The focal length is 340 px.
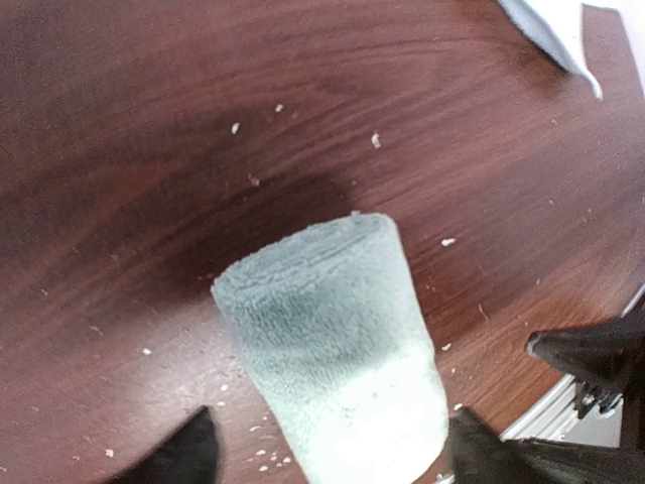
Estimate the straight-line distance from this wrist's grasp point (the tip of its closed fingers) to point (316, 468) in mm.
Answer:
50

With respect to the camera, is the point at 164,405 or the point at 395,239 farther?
the point at 164,405

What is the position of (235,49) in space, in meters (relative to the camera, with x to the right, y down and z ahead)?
(-0.043, -0.091, 0.130)

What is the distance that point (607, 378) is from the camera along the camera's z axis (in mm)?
128

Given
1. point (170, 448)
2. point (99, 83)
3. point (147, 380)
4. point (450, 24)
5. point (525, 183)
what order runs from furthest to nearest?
point (525, 183), point (450, 24), point (147, 380), point (99, 83), point (170, 448)

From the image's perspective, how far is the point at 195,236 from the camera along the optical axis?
0.14 m

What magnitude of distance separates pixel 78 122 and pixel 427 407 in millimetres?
201

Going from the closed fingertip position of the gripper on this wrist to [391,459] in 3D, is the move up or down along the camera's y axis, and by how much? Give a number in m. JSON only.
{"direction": "down", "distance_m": 0.038}

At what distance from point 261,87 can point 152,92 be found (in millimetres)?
49

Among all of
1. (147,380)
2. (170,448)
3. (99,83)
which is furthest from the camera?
(147,380)

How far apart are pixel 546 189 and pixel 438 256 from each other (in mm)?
107

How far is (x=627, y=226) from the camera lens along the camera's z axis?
259mm

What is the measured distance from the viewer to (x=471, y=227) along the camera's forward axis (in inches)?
7.26

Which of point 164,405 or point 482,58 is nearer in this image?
point 164,405

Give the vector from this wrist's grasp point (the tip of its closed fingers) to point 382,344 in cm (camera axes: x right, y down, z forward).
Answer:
(1.7, -2.0, 2.4)

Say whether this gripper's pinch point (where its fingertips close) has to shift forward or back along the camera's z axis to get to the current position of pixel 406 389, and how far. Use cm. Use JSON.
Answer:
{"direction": "forward", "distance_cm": 3.5}

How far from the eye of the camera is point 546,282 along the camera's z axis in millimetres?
218

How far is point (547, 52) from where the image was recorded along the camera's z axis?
191mm

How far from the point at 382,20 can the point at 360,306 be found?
14.6 cm

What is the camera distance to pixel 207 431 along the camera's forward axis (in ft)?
0.30

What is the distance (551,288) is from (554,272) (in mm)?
13

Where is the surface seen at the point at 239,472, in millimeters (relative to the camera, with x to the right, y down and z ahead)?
(-53, 126, 162)

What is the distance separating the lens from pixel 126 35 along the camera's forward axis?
0.369ft

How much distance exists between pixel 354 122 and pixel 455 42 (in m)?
0.09

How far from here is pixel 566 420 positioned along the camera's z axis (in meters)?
0.27

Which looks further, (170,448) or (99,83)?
(99,83)

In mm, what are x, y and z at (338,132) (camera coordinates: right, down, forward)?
(3, -56, 151)
